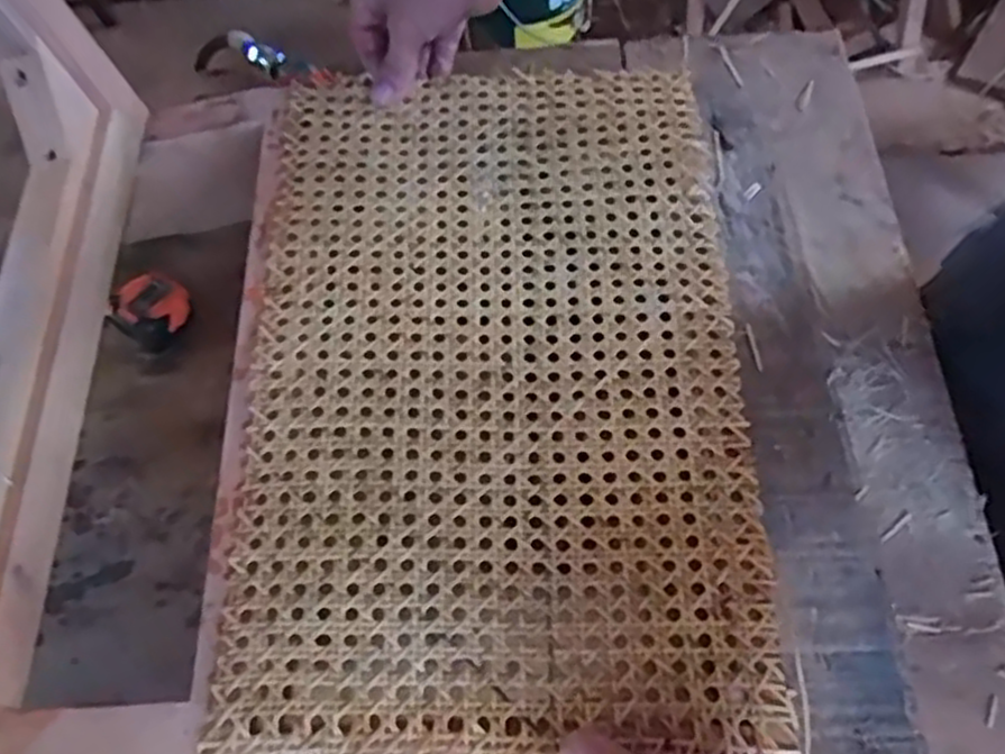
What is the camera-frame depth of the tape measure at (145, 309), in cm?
66.2
